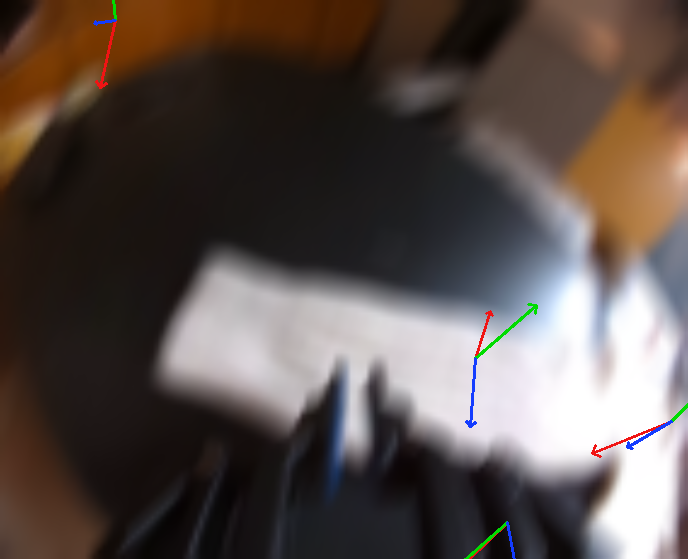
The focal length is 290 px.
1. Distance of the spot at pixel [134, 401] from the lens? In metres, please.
0.144 metres
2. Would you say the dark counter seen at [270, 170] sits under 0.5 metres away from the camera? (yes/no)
yes
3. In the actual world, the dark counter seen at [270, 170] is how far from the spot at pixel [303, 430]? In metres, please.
0.259 metres
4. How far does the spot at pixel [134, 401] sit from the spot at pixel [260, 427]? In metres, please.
0.094 metres
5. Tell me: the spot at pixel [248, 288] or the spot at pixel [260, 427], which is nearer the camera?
the spot at pixel [260, 427]
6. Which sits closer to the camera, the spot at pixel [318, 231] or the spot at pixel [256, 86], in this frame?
the spot at pixel [318, 231]
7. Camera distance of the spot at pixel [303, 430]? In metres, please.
0.078 metres
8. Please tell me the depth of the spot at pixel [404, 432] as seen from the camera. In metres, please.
0.076 metres
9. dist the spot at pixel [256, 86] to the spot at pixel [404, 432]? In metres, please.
0.489 metres
